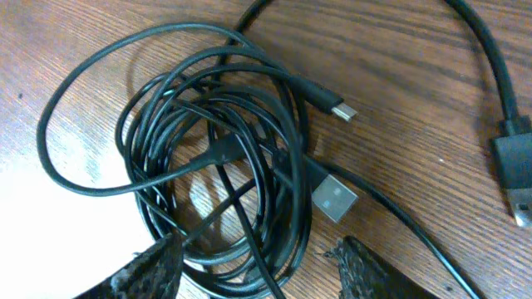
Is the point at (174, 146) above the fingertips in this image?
yes
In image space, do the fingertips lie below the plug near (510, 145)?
yes
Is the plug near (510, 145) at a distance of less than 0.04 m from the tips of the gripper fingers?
no
